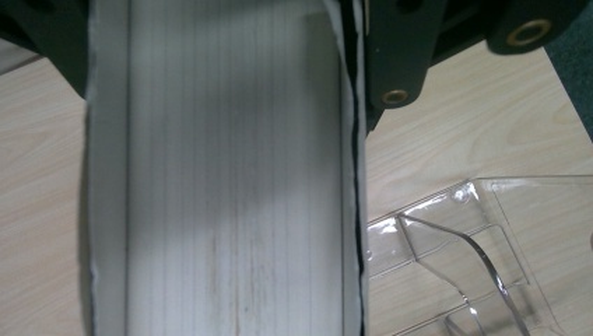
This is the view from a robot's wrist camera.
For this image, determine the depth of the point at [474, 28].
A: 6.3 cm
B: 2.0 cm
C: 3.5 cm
A: 6.3 cm
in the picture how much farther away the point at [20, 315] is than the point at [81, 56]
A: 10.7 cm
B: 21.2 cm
B: 21.2 cm
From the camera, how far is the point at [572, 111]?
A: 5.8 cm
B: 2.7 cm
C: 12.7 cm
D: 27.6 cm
D: 27.6 cm
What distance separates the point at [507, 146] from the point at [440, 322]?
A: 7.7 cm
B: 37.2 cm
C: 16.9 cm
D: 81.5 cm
C: 16.9 cm
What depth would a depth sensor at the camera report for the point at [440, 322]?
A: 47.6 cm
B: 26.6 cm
B: 26.6 cm
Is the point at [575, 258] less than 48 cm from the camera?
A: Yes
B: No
A: Yes
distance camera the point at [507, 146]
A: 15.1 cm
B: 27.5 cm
B: 27.5 cm
